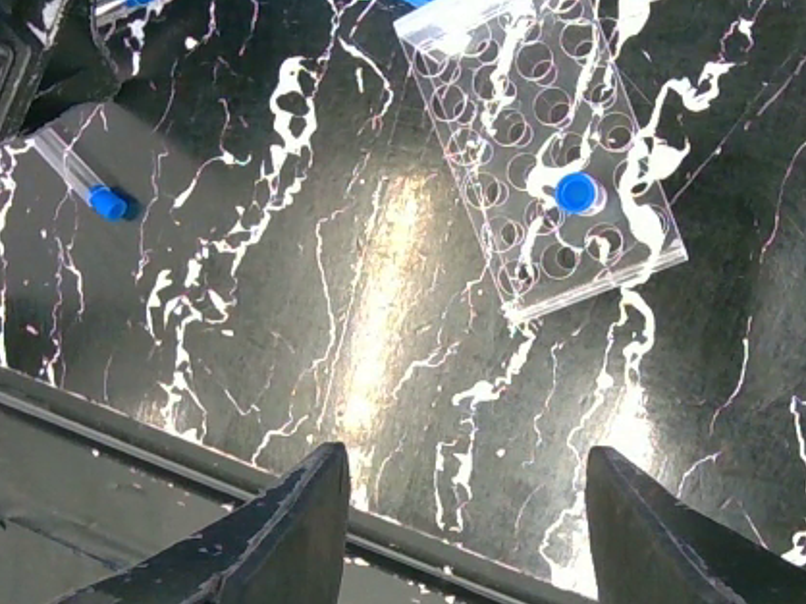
Q: Does the rack at (506, 83) appear on the left or right relative to the tool tip?
A: Right.
Q: Please report the distance between the lens and the rack at (506, 83). I need it in centimeters. A rough figure will do.
A: 33cm.
